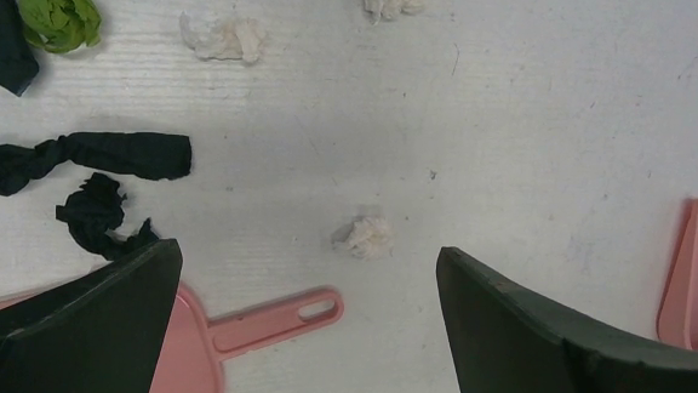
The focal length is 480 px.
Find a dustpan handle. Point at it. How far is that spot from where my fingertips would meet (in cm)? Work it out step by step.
Where the fingertips would meet: at (306, 254), depth: about 14.9 cm
Dustpan handle: at (264, 326), depth: about 28.3 cm
Forward = object depth - fingertip depth = 28.3 - 14.9 = 13.4 cm
Right of the fingertips: about -2.9 cm
Down from the fingertips: about 5.9 cm
Straight-line distance = sqrt(forward^2 + right^2 + down^2) = sqrt(13.4^2 + (-2.9)^2 + 5.9^2) = 14.9 cm
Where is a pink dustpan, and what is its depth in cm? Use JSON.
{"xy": [684, 326], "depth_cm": 33.3}
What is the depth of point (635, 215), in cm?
33.5
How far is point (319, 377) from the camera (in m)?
0.302
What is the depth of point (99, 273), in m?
0.113
